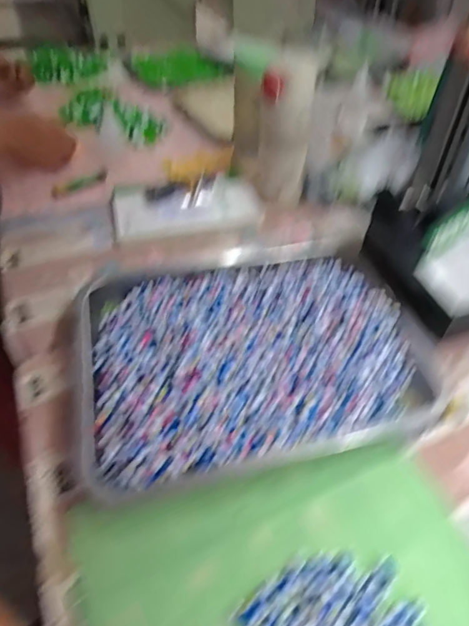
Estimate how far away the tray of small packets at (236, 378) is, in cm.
46.6
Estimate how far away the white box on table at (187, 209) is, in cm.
63.4
